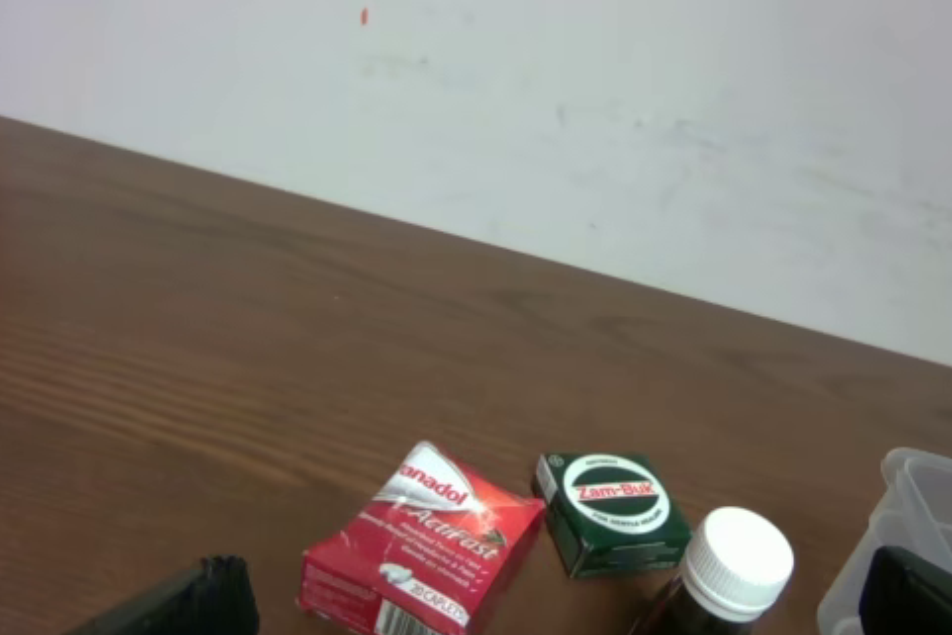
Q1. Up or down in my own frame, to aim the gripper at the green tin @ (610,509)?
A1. Move down.

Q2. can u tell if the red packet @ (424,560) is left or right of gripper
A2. Left!

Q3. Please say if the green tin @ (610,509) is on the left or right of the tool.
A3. Right, no doubt.

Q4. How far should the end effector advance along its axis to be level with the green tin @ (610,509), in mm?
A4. The green tin @ (610,509) is 188 mm ahead.

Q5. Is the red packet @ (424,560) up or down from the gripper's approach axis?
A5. You'd move down.

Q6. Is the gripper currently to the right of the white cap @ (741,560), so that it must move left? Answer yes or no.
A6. No.

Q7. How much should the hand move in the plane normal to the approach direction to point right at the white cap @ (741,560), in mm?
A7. You'd move 60 mm right and 66 mm down.

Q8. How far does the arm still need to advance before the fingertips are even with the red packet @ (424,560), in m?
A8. Approx. 0.125 m.

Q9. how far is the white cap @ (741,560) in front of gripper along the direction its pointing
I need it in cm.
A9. Looks like 7.4 cm.

